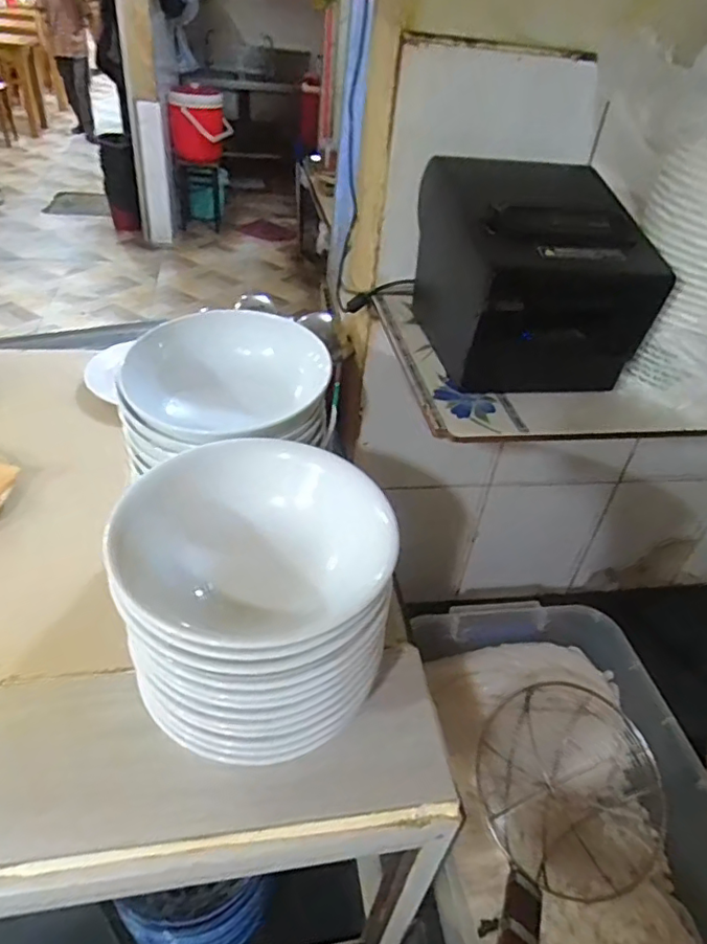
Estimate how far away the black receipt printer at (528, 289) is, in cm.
53.3
